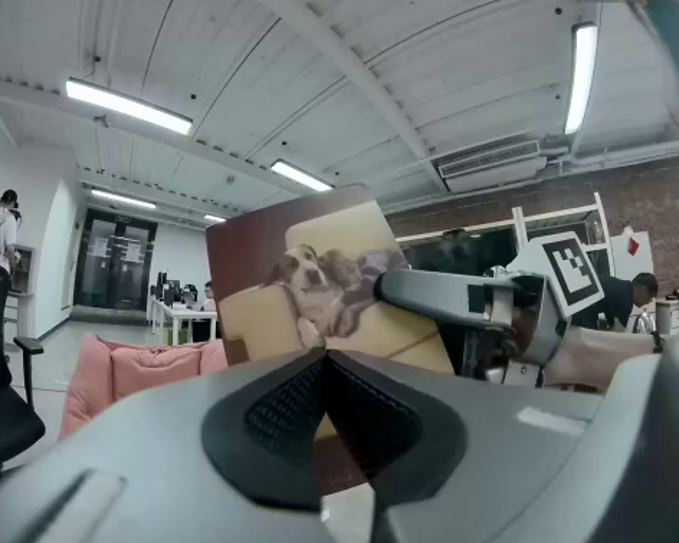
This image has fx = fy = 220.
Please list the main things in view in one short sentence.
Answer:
The view includes grippers, a flat item with a picture of dogs, a black-and-white marker, a pink seat, a black chair, a white table, people and ceiling lights.
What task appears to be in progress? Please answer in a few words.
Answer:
Handling a flat picture-covered object with grippers.
Tell me how far into the scene the seat near (138, 369) sits, measured from the camera. Give it in m. Answer in JSON.
Answer:
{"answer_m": 0.6}
whether the surface at (377, 52) is farther from the viewer than the surface at (419, 89)
Answer in JSON.
Answer:
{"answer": false}
Pick the nearer of the surface at (153, 128) and the surface at (276, 183). Answer in JSON.
Answer:
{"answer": "surface at (153, 128)"}
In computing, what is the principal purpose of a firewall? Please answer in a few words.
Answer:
Filtering network traffic to block unauthorised access.
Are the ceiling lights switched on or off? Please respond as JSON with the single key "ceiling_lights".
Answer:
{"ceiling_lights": "on"}
